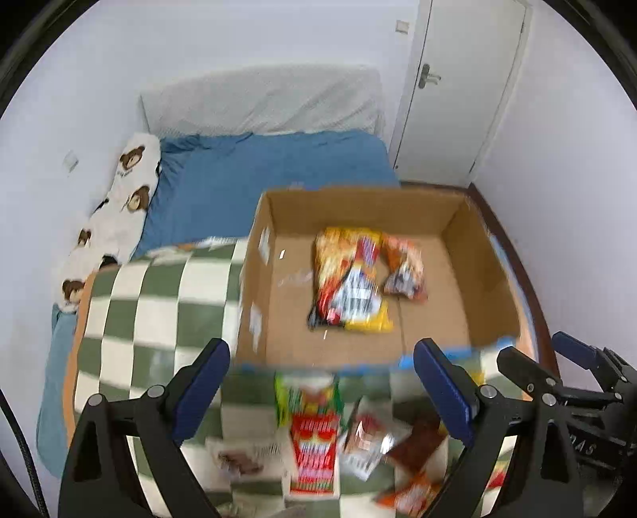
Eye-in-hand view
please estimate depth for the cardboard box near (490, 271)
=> 29.3 cm.
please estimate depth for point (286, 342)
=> 32.4 cm.
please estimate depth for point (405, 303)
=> 35.5 cm.
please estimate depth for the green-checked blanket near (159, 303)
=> 31.4 cm.
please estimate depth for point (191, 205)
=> 94.3 cm.
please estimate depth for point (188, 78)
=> 94.2 cm.
